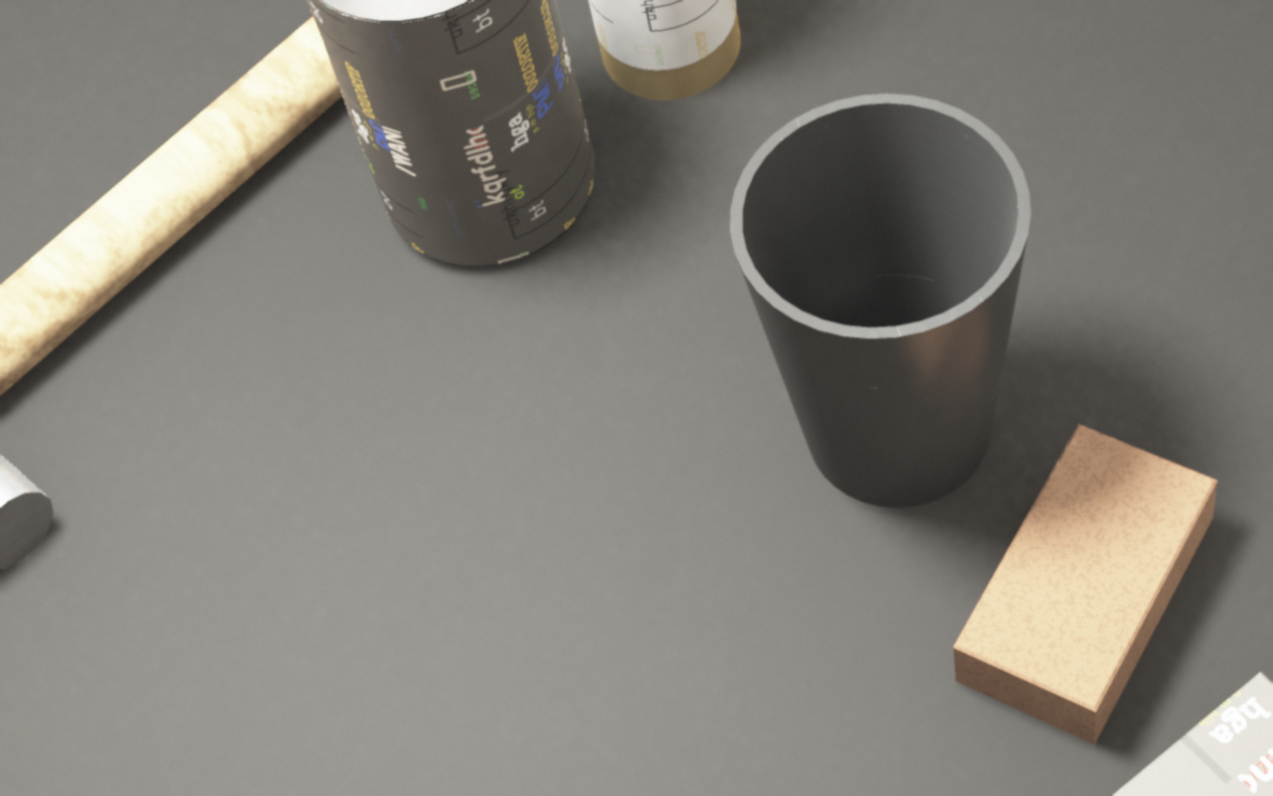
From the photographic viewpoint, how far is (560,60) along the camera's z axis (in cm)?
70.3

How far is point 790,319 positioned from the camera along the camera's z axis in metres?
0.60

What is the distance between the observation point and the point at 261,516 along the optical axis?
0.71 meters

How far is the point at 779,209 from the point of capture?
0.64m

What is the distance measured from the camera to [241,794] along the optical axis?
669 mm

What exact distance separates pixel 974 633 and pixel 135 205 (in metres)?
0.29

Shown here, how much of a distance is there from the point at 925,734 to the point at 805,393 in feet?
0.31

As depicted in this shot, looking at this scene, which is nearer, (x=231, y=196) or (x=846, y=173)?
(x=846, y=173)

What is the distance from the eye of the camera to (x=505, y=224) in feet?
2.39

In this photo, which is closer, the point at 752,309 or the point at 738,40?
the point at 752,309

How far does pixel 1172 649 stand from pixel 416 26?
258 millimetres

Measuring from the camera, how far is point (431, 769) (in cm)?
66.5

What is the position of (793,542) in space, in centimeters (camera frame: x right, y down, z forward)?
(4.3, 4.0, 68.6)

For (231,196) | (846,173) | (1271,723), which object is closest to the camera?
(1271,723)

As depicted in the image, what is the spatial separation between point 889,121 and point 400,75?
0.13 m

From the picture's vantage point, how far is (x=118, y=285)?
75.1 cm

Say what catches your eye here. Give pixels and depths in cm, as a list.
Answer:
- box [1085,583]: 64.3 cm

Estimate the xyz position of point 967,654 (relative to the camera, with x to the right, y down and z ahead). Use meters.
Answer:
(0.085, 0.066, 0.639)
